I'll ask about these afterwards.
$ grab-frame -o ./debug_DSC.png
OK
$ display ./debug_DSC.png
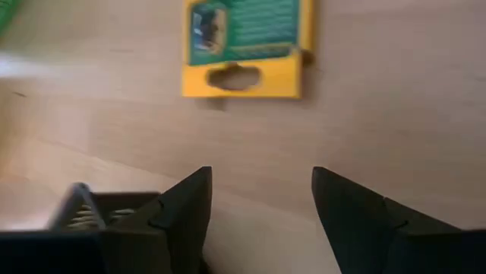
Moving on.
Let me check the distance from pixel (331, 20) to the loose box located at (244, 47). 4.1 cm
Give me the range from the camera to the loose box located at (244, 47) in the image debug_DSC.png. 11.8 cm
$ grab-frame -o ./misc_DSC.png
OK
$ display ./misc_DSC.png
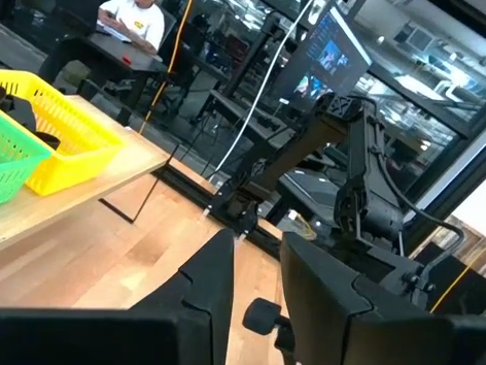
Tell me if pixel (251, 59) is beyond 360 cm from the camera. no
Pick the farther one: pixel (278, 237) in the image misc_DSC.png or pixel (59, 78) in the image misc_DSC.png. pixel (59, 78) in the image misc_DSC.png
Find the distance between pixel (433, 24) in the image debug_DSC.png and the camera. 9.3 cm
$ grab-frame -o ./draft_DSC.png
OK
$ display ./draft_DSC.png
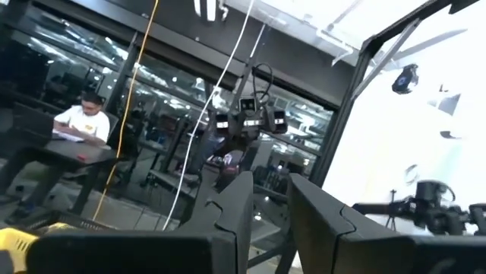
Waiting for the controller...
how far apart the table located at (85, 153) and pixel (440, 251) 243.9 cm
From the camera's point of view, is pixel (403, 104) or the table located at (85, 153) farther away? pixel (403, 104)
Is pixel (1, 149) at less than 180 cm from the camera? no
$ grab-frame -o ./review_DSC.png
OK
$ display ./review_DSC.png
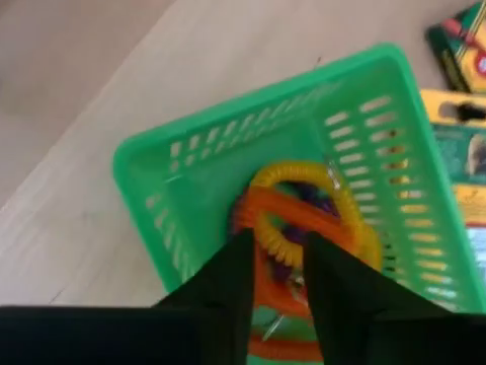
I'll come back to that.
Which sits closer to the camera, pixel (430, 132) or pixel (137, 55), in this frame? pixel (430, 132)
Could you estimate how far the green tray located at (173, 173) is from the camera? 16.1 cm
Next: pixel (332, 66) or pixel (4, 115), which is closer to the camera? pixel (332, 66)
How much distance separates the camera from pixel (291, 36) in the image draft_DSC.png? 343.8 cm
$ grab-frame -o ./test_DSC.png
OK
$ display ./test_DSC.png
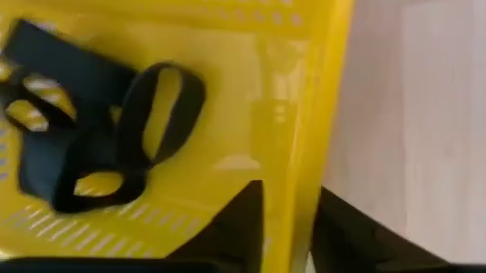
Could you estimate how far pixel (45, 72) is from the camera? 18.0 cm
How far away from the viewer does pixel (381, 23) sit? 26.6 cm
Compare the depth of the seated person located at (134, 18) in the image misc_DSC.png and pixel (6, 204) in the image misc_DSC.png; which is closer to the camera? pixel (6, 204) in the image misc_DSC.png
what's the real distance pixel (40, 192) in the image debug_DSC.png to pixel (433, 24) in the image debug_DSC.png 33.5 cm
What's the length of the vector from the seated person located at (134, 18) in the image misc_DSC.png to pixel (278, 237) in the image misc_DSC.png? 210.9 cm
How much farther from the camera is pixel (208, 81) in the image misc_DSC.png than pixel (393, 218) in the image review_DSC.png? 307.3 cm
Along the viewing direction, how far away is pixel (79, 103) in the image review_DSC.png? 15.9 cm
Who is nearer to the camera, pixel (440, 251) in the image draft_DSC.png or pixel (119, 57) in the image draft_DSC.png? pixel (440, 251) in the image draft_DSC.png
